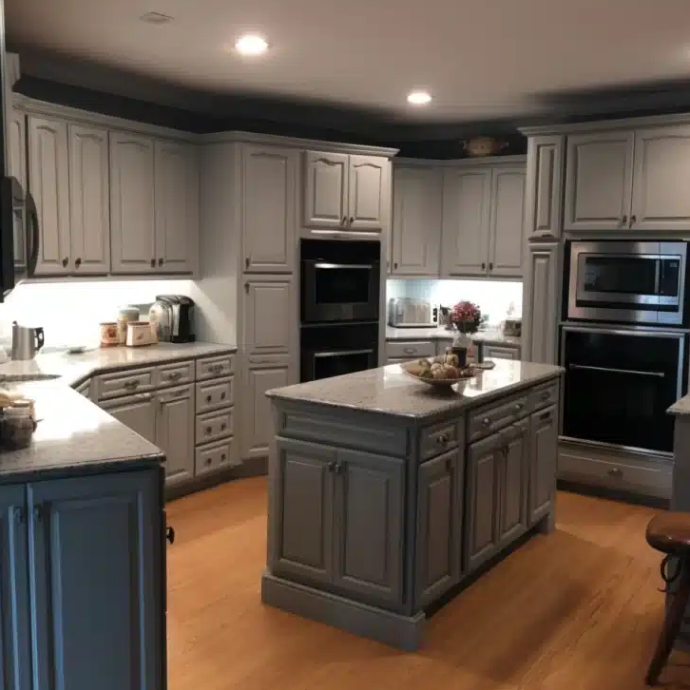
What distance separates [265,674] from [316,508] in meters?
0.65

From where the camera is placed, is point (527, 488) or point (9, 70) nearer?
point (9, 70)

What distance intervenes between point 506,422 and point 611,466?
5.28 ft

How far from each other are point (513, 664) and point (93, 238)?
10.4 feet

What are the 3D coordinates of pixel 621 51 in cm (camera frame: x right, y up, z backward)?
(139, 148, -394)

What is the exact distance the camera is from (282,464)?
3.30 m

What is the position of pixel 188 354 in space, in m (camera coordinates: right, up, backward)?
(-0.95, -0.05, -4.78)

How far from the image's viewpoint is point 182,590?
3598 mm

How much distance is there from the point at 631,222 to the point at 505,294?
5.55 feet

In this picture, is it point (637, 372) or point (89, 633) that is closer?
point (89, 633)

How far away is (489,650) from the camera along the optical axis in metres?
3.09

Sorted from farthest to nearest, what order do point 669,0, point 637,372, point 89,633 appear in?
point 637,372 → point 669,0 → point 89,633

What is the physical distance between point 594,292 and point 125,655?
3.64 meters

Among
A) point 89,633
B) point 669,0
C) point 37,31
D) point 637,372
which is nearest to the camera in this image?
point 89,633

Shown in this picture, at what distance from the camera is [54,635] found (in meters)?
2.23

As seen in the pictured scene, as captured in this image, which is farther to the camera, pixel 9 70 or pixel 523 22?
pixel 523 22

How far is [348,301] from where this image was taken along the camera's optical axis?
5.63 meters

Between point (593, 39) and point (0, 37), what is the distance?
2.76 meters

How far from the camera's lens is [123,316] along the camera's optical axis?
5.01 metres

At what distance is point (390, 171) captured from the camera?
5.76 meters

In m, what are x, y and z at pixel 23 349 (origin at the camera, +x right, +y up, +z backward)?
(-1.70, -0.02, -4.15)

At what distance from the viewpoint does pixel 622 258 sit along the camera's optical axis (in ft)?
15.8

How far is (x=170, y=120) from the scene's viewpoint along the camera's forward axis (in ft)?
17.1
